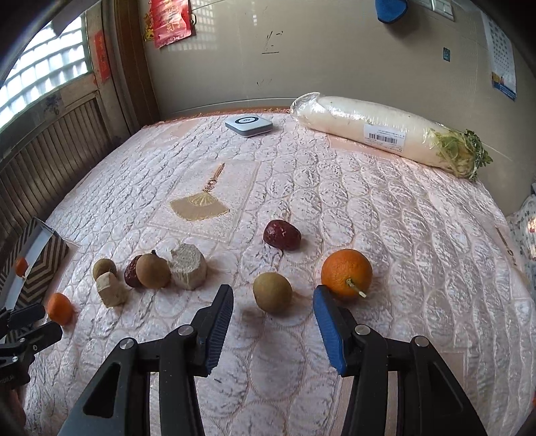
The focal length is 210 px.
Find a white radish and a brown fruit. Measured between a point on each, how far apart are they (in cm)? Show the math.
White radish: at (408, 135), depth ≈ 20.4 cm
Brown fruit: at (281, 235), depth ≈ 14.9 cm
Gap in the image plane ≈ 22.2 cm
Depth gap = 20.4 - 14.9 = 5.5 cm
Total distance = sqrt(gap in the image plane^2 + depth gap^2) = sqrt(22.2^2 + 5.5^2) = 22.9 cm
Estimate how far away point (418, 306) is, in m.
0.113
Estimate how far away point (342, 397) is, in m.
0.085
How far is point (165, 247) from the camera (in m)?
0.168
